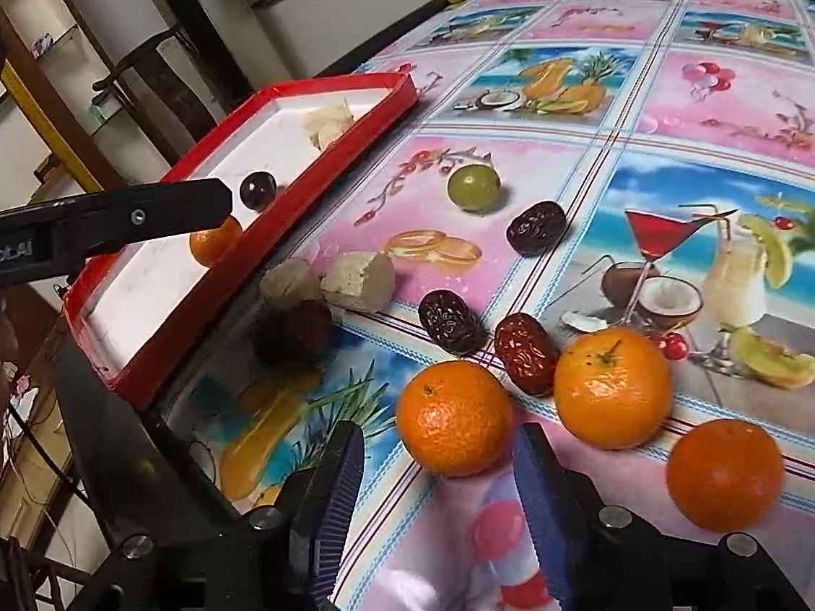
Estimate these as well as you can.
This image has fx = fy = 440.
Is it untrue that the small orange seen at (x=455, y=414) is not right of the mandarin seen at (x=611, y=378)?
no
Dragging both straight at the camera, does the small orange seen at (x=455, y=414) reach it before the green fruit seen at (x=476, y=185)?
yes
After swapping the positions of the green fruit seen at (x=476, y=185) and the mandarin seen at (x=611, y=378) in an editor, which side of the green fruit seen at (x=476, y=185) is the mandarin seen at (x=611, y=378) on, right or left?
left
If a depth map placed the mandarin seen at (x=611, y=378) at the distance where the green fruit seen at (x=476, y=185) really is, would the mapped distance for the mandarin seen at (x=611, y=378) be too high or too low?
too high
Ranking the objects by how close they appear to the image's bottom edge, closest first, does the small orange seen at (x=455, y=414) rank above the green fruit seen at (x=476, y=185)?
yes
